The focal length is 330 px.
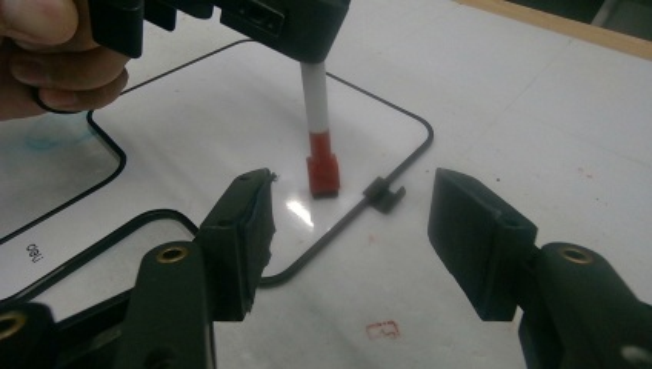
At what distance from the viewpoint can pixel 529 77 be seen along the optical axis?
0.274m

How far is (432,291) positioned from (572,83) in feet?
0.757

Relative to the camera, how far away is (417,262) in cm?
16.5

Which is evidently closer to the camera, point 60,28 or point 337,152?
point 60,28

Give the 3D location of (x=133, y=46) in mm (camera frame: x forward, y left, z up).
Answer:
(132, 76, 55)

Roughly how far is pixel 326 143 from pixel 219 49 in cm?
19.4

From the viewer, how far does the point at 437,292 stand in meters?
0.154

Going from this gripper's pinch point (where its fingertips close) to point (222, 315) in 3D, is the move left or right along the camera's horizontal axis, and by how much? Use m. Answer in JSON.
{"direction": "left", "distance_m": 0.034}

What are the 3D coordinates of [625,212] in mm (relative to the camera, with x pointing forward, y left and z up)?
(184, -167, -15)

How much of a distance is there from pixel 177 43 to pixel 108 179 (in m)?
0.174

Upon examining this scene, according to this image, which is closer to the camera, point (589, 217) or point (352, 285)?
point (352, 285)

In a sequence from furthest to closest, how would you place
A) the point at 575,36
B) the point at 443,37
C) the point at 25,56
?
the point at 575,36
the point at 443,37
the point at 25,56

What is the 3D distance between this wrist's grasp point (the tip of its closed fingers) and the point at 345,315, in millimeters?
61

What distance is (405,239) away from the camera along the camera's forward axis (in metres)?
0.173

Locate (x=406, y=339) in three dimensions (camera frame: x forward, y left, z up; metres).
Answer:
(0.141, -0.035, -0.065)

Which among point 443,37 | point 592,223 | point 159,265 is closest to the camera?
point 159,265

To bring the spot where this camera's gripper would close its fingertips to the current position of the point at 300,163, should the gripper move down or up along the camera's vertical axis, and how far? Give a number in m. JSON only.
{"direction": "up", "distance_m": 0.022}

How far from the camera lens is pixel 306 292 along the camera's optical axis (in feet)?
0.506

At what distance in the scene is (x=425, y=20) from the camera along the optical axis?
346mm

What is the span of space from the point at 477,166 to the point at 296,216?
0.118 m

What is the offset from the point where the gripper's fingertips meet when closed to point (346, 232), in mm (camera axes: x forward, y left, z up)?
(63, -3, -17)

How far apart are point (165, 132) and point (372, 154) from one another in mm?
139

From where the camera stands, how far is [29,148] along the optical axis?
21.9 centimetres

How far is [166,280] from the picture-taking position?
6.5 centimetres

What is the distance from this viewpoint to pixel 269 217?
103 mm

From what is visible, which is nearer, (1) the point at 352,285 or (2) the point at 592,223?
(1) the point at 352,285

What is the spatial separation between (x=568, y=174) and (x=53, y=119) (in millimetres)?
351
